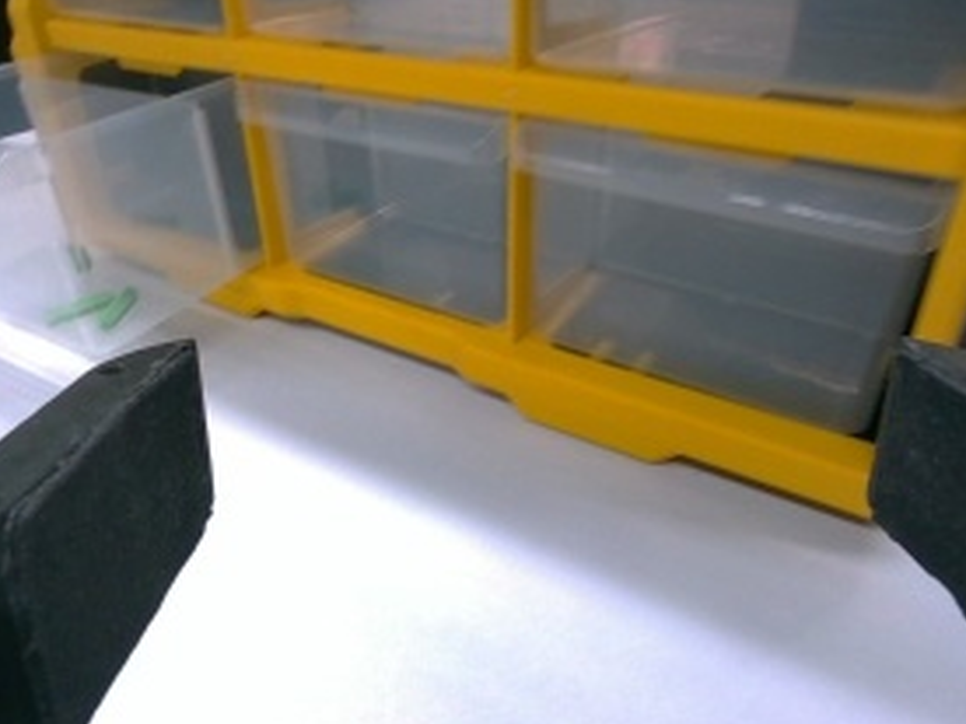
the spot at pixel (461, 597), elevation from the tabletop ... 0.0 in
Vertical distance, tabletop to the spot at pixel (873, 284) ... 2.9 in
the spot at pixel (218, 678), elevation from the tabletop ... 0.0 in
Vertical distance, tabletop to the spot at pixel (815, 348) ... 1.9 in
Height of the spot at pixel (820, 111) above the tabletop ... 4.6 in
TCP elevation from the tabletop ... 4.2 in
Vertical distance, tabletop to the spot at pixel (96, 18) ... 4.8 in
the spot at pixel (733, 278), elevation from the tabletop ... 2.5 in
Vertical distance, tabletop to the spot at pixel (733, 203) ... 3.7 in
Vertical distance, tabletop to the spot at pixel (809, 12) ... 5.5 in
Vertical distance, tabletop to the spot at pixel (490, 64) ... 4.7 in
